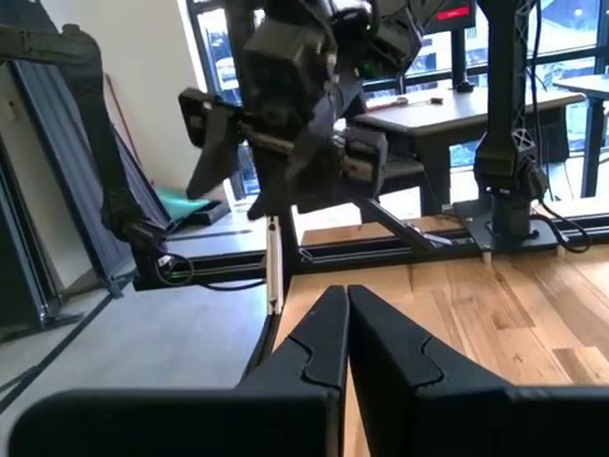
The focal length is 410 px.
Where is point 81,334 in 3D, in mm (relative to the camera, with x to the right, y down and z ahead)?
(-1219, 581, 2253)

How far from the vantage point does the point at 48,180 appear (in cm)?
261.9

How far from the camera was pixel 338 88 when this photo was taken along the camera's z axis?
36.1 cm

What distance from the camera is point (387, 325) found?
0.079 m

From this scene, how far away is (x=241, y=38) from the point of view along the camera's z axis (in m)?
0.556

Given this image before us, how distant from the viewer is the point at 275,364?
2.51 inches

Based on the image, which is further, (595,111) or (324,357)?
(595,111)

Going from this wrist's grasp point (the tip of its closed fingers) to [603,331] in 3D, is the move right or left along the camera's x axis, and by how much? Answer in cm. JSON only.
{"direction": "right", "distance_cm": 31.9}

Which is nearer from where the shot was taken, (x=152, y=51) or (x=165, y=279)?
(x=165, y=279)

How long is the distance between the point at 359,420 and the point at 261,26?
1.182 feet

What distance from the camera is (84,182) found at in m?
2.578

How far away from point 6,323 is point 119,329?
771mm

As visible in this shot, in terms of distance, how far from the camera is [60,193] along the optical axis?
2699mm

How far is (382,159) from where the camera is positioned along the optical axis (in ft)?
1.004

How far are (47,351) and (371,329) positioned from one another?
256.6 cm

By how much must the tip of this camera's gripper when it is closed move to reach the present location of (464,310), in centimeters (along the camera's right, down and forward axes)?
(19.4, 8.7, 41.2)

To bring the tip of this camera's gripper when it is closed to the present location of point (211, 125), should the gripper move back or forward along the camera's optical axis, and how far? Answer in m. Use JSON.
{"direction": "forward", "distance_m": 0.222}

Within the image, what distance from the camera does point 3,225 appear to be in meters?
2.278

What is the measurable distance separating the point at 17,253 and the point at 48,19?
1.533 meters

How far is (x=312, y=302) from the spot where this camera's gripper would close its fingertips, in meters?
0.501

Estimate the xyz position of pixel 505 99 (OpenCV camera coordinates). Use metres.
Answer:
(0.272, -0.174, 0.545)

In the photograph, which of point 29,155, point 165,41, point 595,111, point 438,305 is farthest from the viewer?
point 165,41

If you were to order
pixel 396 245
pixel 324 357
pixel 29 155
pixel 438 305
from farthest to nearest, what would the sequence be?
1. pixel 29 155
2. pixel 396 245
3. pixel 438 305
4. pixel 324 357

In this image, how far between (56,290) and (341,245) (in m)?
2.541

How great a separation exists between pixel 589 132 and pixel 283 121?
8.462 feet

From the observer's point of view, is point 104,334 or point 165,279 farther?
point 104,334

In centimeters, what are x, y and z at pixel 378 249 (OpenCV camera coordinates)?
(12.7, 3.5, 69.5)
